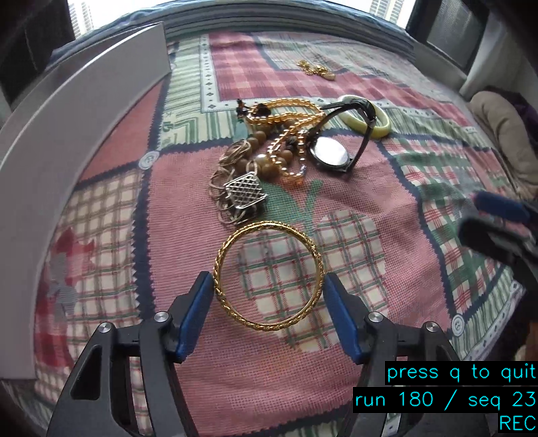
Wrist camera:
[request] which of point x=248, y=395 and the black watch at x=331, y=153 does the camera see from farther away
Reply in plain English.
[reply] It's the black watch at x=331, y=153.
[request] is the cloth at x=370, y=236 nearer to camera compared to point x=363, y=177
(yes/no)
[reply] yes
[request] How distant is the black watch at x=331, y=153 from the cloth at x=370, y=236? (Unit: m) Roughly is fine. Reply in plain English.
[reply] ~0.08 m
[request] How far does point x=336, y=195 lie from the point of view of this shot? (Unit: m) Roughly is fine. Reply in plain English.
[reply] Maybe 0.16 m.
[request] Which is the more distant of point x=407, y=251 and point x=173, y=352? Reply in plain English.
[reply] The farther one is point x=407, y=251.
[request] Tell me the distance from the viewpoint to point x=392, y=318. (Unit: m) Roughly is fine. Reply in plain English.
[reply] The camera is 0.12 m from point x=392, y=318.
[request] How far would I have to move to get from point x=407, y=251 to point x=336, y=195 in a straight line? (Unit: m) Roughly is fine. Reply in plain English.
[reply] Close to 0.08 m.
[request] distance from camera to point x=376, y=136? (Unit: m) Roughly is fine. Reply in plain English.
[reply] The camera is 0.20 m from point x=376, y=136.
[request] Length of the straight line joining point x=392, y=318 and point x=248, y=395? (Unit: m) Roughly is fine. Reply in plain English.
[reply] Straight line: 0.11 m.
